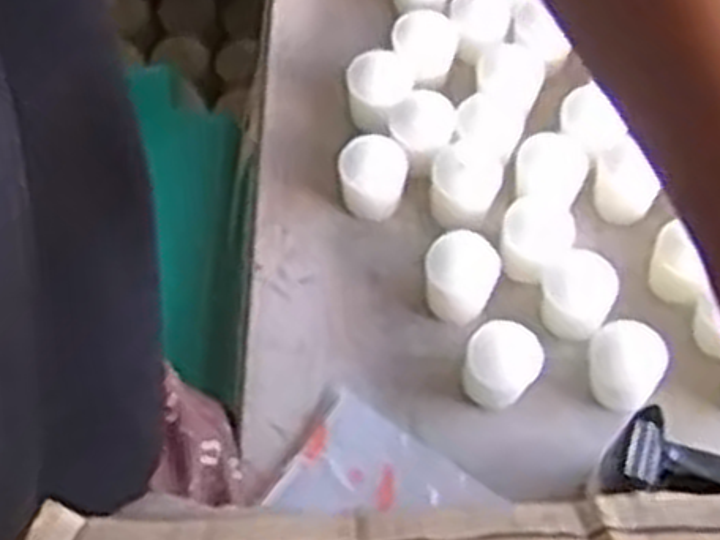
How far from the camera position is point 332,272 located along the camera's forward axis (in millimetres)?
718

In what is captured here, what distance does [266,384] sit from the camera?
0.69 m

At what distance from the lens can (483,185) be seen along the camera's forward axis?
709 mm

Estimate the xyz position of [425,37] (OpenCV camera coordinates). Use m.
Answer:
(0.040, -0.143, 0.755)

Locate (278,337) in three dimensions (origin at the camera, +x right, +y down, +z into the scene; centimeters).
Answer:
(-4.6, 3.7, 70.4)

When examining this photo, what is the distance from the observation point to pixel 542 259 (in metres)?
0.68

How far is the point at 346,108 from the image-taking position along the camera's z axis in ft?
2.53

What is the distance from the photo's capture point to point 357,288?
2.346ft

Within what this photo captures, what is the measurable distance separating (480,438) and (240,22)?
850mm

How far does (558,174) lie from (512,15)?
0.12m

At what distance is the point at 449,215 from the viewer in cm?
71.3

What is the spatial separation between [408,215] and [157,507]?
13.57 inches

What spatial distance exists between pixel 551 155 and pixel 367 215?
114 mm

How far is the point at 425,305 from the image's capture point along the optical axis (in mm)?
720

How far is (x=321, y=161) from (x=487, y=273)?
0.465ft

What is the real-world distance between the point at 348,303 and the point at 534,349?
0.374ft

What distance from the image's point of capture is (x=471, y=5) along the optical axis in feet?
2.52

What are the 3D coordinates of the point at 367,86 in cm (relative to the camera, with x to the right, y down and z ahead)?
(0.4, -11.0, 73.4)
